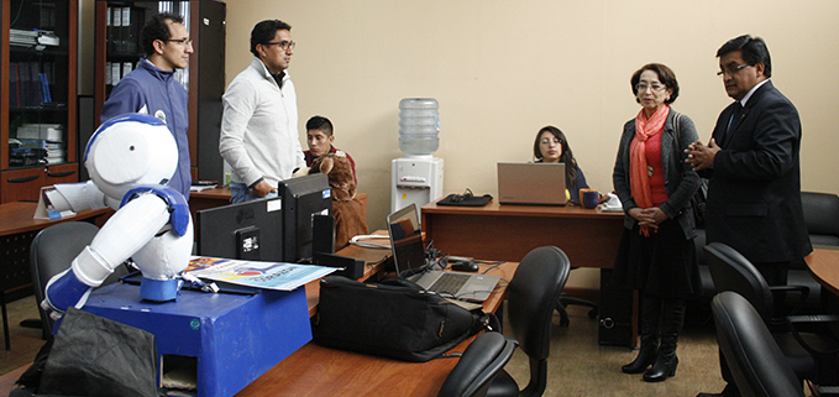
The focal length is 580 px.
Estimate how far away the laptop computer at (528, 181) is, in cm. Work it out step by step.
Edge pixels: (497, 183), (565, 185)
True span ≈ 39.1 cm
Span in the image = sqrt((565 - 497)^2 + (185 - 183)^2) = 68 px
Depth = focal length * true span / span in the image = 580 * 39.1 / 68 = 333.5 cm
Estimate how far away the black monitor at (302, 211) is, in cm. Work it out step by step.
Edge pixels: (303, 176), (309, 260)
True span ≈ 28.0 cm
Span in the image = sqrt((309 - 303)^2 + (260 - 176)^2) = 84 px
Depth = focal length * true span / span in the image = 580 * 28.0 / 84 = 193.3 cm
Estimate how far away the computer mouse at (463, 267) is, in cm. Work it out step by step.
Edge pixels: (450, 267), (478, 267)
True span ≈ 11.0 cm
Span in the image = 478 - 450 = 28 px
Depth = focal length * true span / span in the image = 580 * 11.0 / 28 = 227.9 cm
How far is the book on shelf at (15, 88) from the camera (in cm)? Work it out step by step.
Edge pixels: (14, 62), (14, 108)
True span ≈ 31.6 cm
Span in the image = 108 - 62 = 46 px
Depth = focal length * true span / span in the image = 580 * 31.6 / 46 = 398.4 cm
